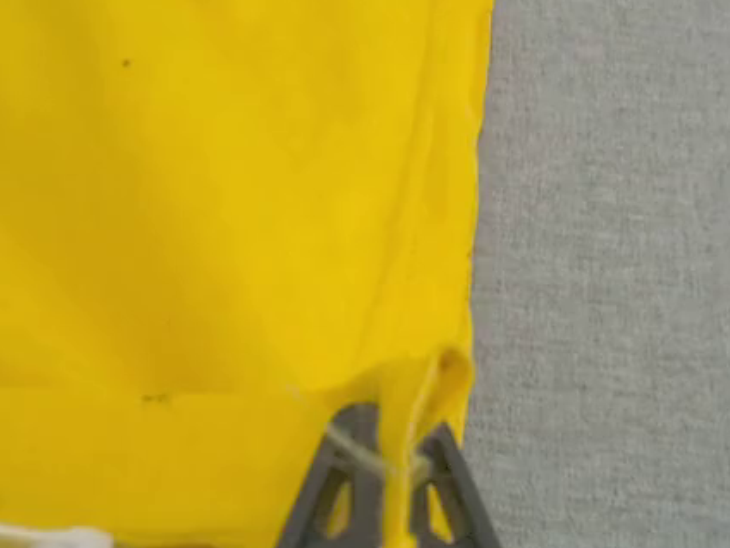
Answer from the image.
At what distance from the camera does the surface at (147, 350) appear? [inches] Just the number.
6.8
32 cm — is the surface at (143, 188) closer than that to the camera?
Yes
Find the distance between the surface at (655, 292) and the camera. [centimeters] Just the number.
18.9
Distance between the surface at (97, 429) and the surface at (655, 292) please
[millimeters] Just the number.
121
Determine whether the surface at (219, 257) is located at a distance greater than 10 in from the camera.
No
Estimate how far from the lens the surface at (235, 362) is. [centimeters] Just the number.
16.8
